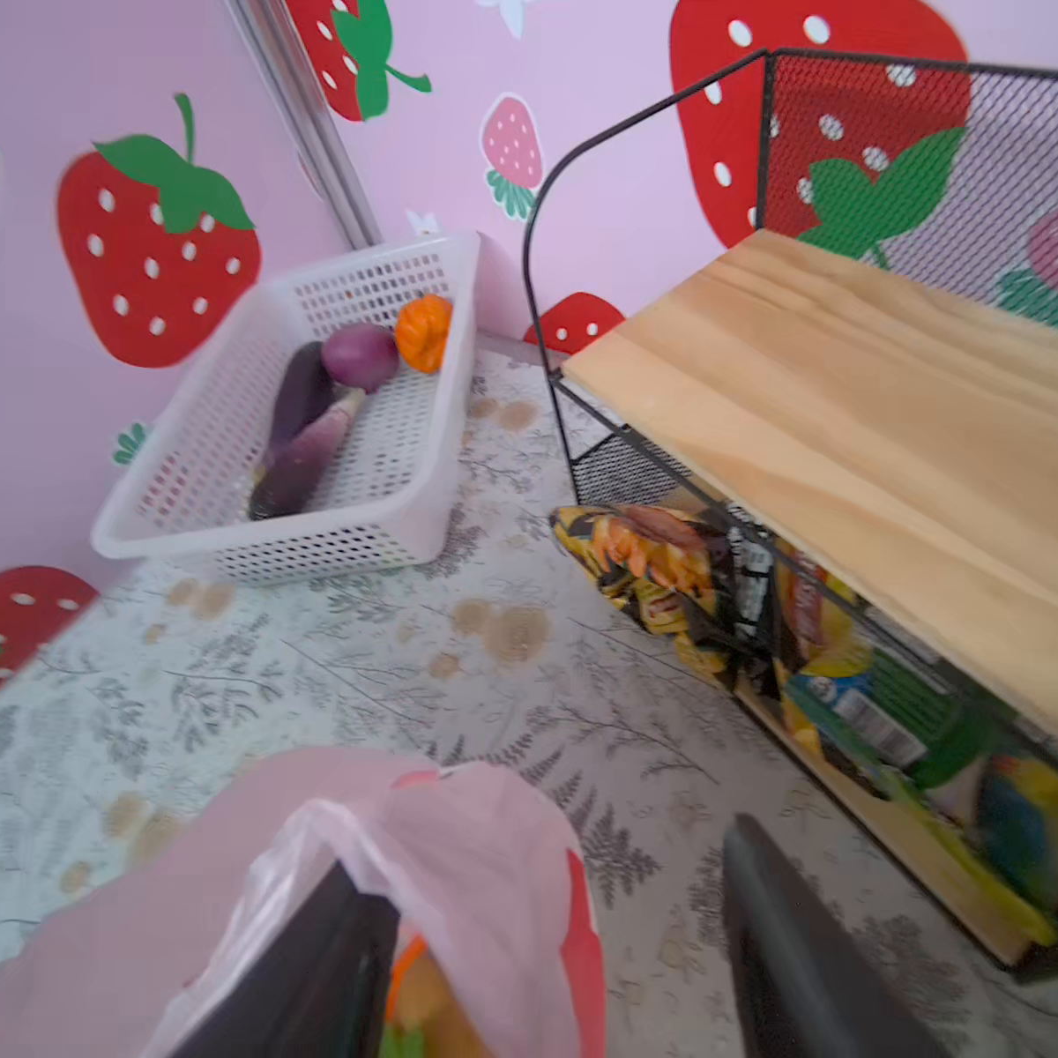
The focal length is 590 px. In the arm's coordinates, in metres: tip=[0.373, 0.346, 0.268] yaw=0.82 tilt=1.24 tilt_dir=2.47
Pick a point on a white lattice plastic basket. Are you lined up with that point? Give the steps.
White lattice plastic basket: pixel (372, 523)
Spot straight below the gripper: (669, 1025)
Error right in the image ≈ -0.146 m
Error up in the image ≈ 0.226 m
Image right, in the arm's axes = (cos(yaw), sin(yaw)) = (cos(0.82), sin(0.82)) = (0.682, 0.731)
Image up, in the arm's axes = (-sin(yaw), cos(yaw)) = (-0.731, 0.682)
Move = error right × image right + error up × image up = -0.146 × (0.682, 0.731) + 0.226 × (-0.731, 0.682) = (-0.265, 0.047) m
Target = tip + move = (0.373, 0.346) + (-0.265, 0.047) = (0.108, 0.393) m
Distance to move = √((-0.265)² + 0.047²) = 0.269 m
Lined up (within 0.02 m)? 0.269 ≥ 0.02, so no
